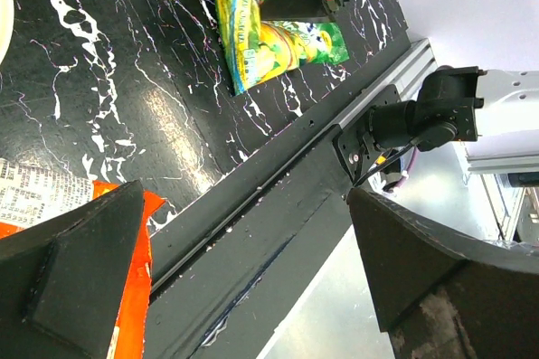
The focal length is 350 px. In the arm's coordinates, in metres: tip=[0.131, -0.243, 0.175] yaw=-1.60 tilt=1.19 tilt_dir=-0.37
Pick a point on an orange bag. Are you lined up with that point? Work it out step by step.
Orange bag: at (9, 196)
Going straight down, the gripper lands at: (111, 200)
Gap right in the image ≈ -0.071 m
Gap up in the image ≈ -0.002 m
Image right, in the arm's axes = (cos(yaw), sin(yaw)) = (cos(-1.60), sin(-1.60)) = (-0.029, -1.000)
Image up, in the arm's axes = (-sin(yaw), cos(yaw)) = (1.000, -0.029)
Move = gap right · image right + gap up · image up = -0.071 · (-0.029, -1.000) + (-0.002) · (1.000, -0.029) = (0.000, 0.071) m
Goal = tip + move = (0.131, -0.243) + (0.000, 0.071) = (0.131, -0.172) m
Distance to move = √(0.000² + 0.071²) = 0.071 m
Lined up (within 0.02 m)? 0.071 ≥ 0.02, so no
